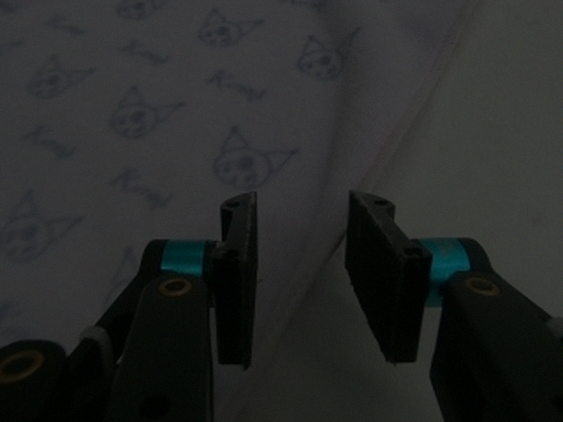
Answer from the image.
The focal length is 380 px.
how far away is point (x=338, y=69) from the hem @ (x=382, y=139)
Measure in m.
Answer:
0.046
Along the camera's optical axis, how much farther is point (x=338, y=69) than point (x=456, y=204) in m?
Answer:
0.038
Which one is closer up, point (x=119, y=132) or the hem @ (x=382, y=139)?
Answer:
hem @ (x=382, y=139)
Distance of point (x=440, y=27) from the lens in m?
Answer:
0.174
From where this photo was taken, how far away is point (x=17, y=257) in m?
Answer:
0.134
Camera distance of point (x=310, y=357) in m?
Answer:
0.093
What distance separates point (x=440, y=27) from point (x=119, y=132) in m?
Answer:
0.152
